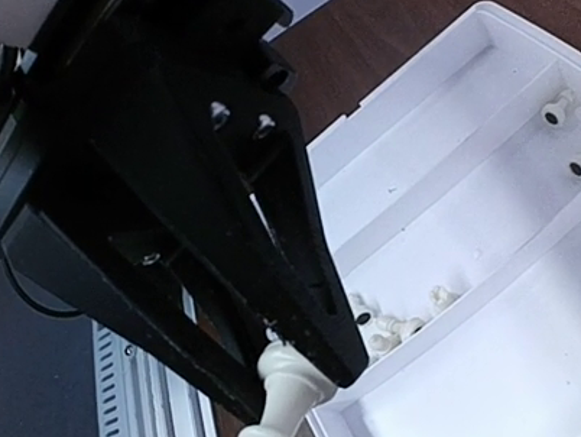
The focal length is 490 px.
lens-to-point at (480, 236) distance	30.0 centimetres
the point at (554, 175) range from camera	28.9 centimetres
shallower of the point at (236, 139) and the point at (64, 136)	the point at (64, 136)
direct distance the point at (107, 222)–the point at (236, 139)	3.8 centimetres
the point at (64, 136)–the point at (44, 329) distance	49.2 centimetres
